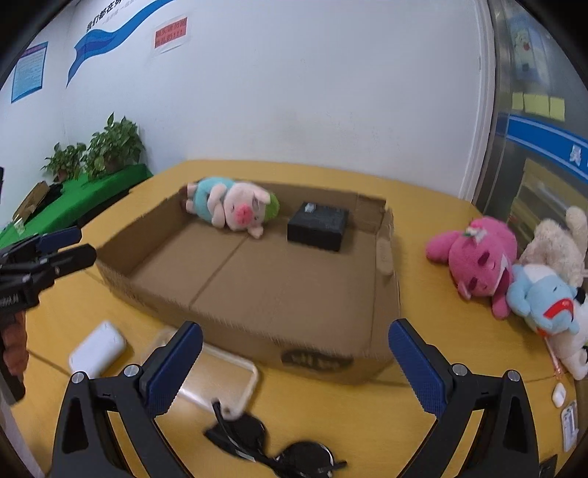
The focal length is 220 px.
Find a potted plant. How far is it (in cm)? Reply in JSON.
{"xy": [117, 146], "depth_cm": 77.6}
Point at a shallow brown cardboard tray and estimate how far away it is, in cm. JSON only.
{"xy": [272, 301], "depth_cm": 30.3}
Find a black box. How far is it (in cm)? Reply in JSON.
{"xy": [319, 226], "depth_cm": 37.3}
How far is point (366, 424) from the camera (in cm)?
17.3
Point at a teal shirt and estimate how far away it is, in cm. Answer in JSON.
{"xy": [205, 186], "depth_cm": 40.4}
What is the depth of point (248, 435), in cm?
16.5
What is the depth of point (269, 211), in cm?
42.0
